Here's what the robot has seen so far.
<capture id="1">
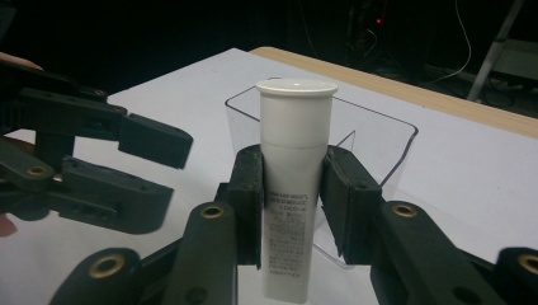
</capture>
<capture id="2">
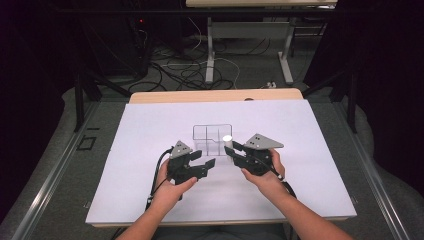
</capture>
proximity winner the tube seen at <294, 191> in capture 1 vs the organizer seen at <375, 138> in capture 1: tube
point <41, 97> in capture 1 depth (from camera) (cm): 13.9
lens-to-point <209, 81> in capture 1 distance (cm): 48.1
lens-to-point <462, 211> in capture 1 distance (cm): 24.4
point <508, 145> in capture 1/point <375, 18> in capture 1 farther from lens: point <375, 18> in capture 1
